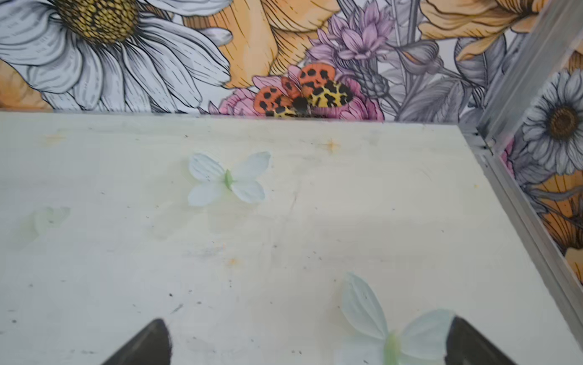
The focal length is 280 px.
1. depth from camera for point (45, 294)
around 0.269 meters
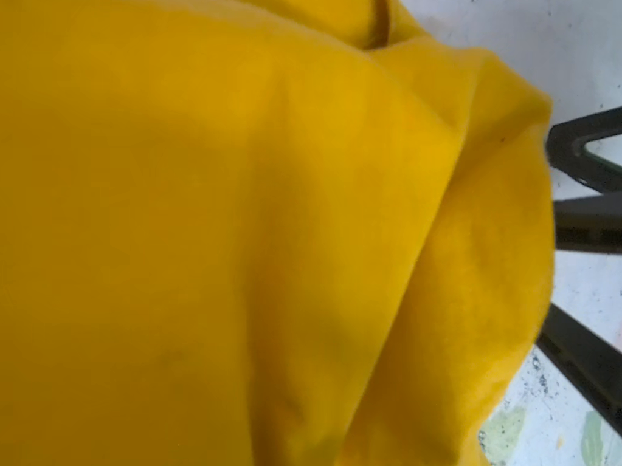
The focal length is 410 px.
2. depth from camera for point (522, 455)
around 0.208 meters
